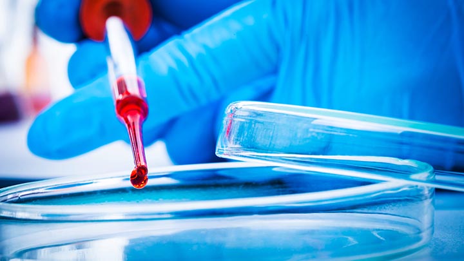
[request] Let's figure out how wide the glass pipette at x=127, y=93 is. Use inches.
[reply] 0.3
